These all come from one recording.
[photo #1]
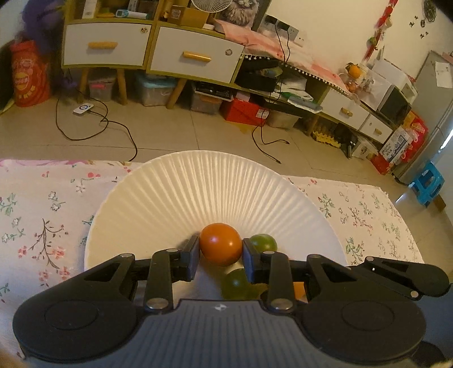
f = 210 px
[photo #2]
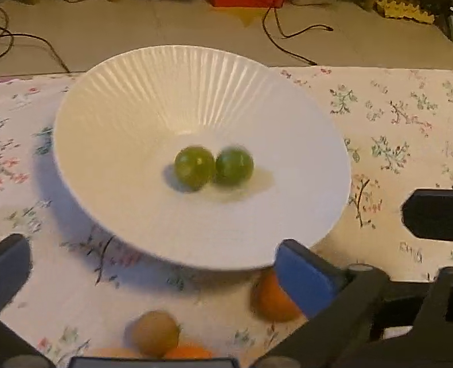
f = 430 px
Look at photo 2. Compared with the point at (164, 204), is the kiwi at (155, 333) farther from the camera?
No

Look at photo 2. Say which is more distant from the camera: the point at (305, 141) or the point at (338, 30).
The point at (338, 30)

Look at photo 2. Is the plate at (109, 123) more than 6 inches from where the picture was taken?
Yes

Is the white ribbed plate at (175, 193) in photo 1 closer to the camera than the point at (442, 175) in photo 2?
Yes

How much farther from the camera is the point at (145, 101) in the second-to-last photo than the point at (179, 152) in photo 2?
22.8 inches

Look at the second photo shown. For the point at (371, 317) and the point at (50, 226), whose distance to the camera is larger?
The point at (50, 226)

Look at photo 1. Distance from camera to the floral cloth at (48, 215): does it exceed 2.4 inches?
Yes

